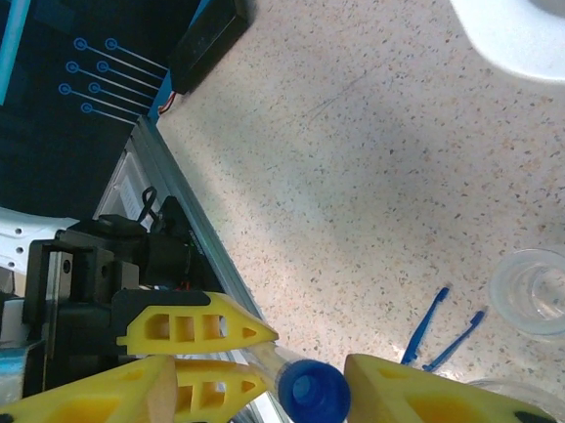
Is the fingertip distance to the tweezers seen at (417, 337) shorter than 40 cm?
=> Yep
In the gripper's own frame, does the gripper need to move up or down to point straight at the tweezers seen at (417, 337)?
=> Down
